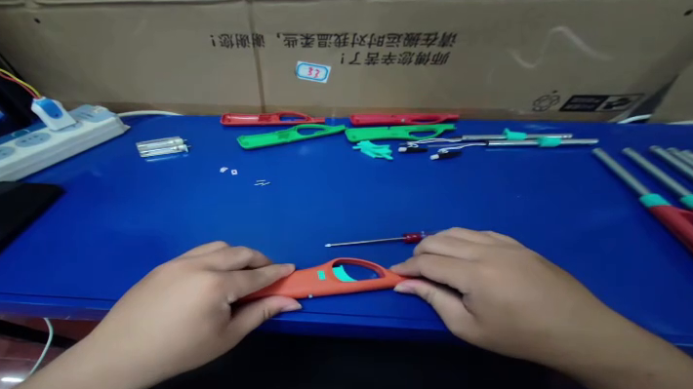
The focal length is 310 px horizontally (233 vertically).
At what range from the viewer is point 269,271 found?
0.21m

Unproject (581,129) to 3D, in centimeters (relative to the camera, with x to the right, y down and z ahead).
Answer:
(31.4, -11.0, 52.1)

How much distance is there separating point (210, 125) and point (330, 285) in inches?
14.41

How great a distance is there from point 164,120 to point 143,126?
0.109 feet

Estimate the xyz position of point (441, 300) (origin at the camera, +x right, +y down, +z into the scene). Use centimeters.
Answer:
(6.7, 10.2, 22.7)

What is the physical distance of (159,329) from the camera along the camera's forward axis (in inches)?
5.65

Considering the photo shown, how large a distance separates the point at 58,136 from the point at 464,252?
474 millimetres

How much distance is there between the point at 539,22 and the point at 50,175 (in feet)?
1.94

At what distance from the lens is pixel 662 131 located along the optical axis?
52.0cm

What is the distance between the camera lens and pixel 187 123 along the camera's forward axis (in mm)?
455

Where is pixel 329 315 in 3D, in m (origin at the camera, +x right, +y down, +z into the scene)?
(-0.013, 0.126, 0.230)

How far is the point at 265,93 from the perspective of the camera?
46.4 cm

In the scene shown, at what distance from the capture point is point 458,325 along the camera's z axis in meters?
0.21

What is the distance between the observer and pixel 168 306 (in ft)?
0.49

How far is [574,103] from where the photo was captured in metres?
0.51

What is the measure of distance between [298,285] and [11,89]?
0.56 meters

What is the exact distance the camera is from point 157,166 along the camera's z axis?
365 millimetres

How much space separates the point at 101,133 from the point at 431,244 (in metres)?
0.44
